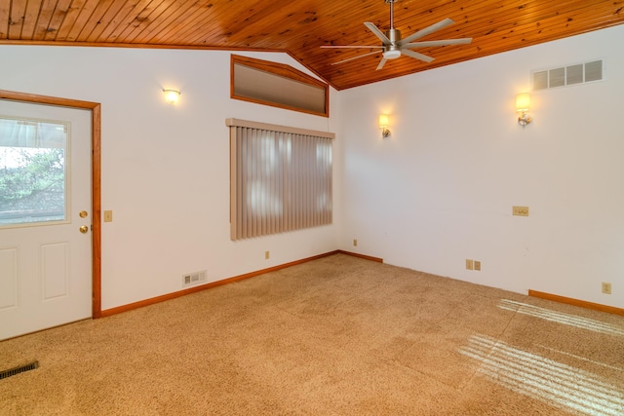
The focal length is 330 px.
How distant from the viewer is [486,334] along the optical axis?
299 cm

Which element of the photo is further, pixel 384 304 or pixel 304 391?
pixel 384 304

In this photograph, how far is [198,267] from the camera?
412 cm

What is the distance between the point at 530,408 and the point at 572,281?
2.34 metres

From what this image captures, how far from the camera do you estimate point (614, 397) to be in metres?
2.14

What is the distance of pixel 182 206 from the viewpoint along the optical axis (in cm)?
394

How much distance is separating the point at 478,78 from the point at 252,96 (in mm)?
3046

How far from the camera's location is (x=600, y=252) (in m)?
3.52

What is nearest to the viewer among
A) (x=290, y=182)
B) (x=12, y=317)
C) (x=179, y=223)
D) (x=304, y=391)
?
(x=304, y=391)

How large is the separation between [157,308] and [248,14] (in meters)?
3.26

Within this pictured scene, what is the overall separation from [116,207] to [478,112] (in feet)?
14.7

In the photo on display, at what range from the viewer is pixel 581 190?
3.59 metres

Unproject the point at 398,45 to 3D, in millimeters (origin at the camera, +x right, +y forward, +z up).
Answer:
(741, 2814, 1398)

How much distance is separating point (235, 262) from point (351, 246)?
7.40ft

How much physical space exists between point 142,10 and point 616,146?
185 inches

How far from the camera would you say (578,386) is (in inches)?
88.4

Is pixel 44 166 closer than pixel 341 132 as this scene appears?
Yes

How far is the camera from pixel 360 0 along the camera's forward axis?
3320mm

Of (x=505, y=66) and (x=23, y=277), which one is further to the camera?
(x=505, y=66)

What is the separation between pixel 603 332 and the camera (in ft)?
9.88

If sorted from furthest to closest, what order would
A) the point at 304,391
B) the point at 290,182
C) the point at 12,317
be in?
the point at 290,182 → the point at 12,317 → the point at 304,391

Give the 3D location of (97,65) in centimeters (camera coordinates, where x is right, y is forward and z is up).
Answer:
(-212, 325, 141)

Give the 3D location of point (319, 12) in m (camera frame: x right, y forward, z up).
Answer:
(0.08, 3.55, 2.12)
